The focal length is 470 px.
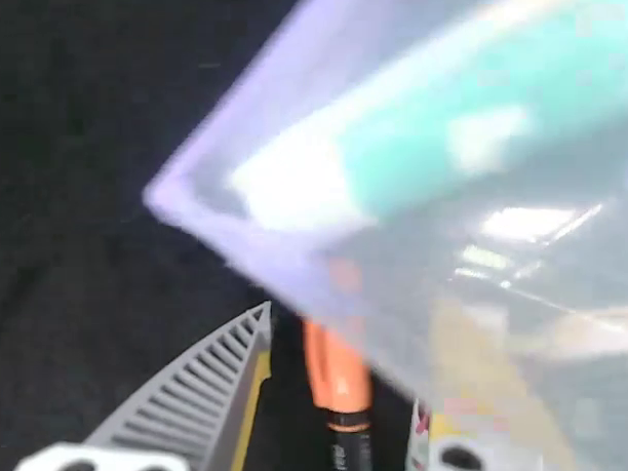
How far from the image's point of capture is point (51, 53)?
127mm

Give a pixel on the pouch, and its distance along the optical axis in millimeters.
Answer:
(477, 172), 145 millimeters

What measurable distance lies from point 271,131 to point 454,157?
0.185ft

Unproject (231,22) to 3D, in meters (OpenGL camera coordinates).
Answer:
(-0.024, 0.061, -0.132)

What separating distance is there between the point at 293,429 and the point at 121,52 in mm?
120

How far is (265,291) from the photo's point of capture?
0.452 feet

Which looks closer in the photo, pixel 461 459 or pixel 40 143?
pixel 461 459

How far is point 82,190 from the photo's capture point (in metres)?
0.131

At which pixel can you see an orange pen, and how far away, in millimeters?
(334,373), 123 millimeters

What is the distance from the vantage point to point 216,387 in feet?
0.316

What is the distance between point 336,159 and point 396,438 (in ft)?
0.276

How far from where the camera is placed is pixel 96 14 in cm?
12.7

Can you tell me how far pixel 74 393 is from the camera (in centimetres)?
13.6

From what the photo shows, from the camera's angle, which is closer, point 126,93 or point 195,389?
point 195,389

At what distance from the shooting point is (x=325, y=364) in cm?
12.4

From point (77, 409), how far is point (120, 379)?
1.5 centimetres

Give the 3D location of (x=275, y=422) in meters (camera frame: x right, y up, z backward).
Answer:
(-0.011, -0.055, -0.140)

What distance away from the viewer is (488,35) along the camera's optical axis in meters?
0.142
